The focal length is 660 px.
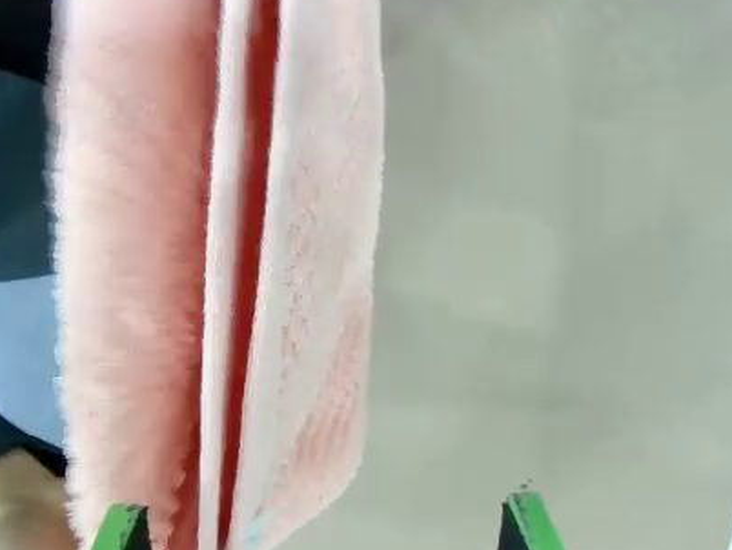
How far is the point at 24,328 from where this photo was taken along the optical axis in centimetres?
171.8

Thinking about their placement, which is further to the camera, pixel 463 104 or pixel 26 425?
pixel 26 425

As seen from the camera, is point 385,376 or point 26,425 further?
point 26,425

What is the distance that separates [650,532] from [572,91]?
0.410m

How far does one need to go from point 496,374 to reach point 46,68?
18.09 inches

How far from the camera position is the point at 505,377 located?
57.3 cm

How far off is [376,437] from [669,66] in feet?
1.406

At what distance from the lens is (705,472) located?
54.1cm

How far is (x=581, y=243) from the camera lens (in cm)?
54.6

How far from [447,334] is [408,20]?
279 millimetres

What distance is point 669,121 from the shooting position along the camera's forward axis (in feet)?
1.698

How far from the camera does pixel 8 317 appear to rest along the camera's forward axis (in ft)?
5.665

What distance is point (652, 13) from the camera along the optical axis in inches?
20.04

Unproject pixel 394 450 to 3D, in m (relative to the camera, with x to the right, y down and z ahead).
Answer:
(0.027, 0.164, 0.602)

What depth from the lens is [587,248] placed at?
0.546 meters

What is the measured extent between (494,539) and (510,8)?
1.599 feet

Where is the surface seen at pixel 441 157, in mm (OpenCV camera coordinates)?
(65, -102, 563)

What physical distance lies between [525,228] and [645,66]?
0.179m

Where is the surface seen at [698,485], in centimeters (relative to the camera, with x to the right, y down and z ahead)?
(31.5, 18.9, 54.4)

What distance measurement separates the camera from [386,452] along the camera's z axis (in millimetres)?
604
